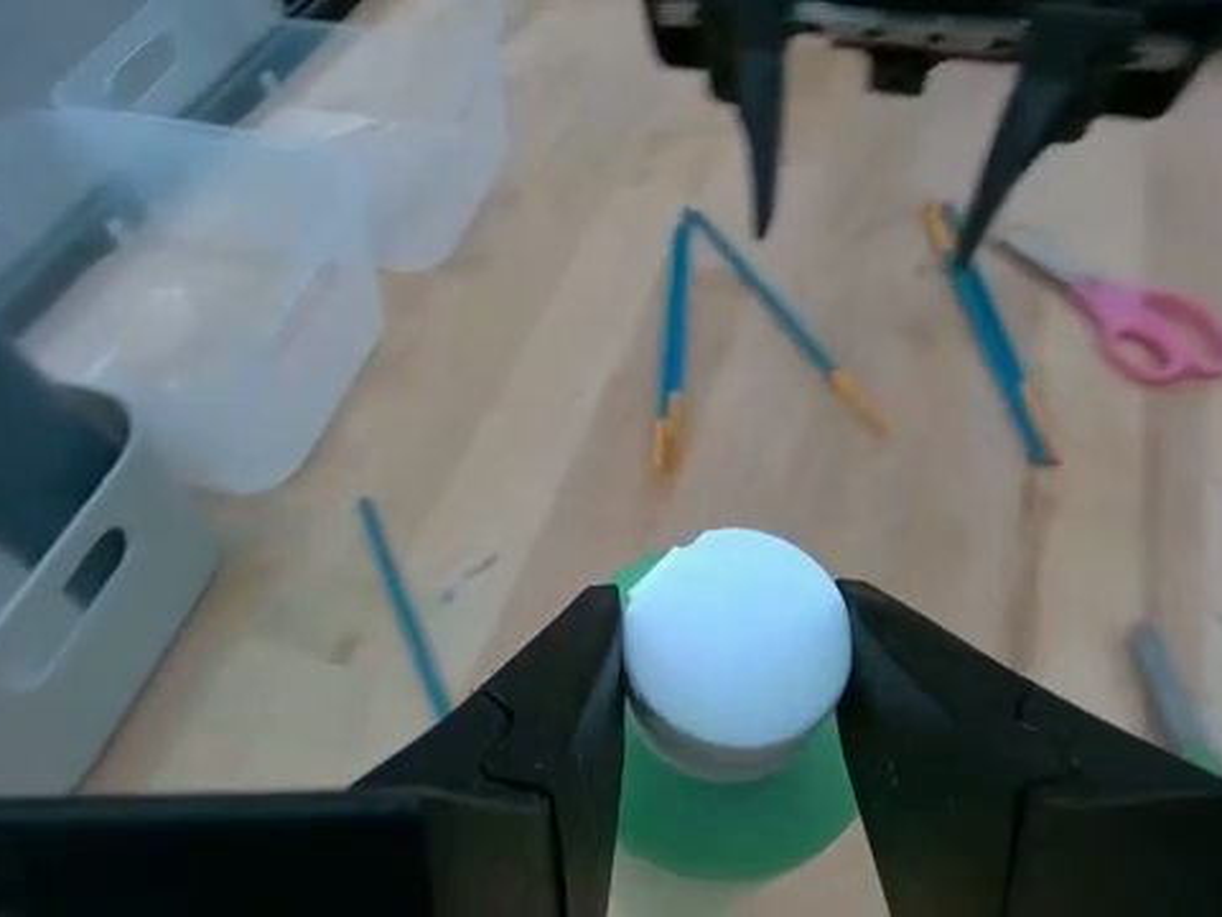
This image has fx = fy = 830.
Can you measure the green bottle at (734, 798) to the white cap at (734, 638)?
Around 27 mm.
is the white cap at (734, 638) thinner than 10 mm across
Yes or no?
No.
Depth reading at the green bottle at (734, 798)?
Around 106 mm.
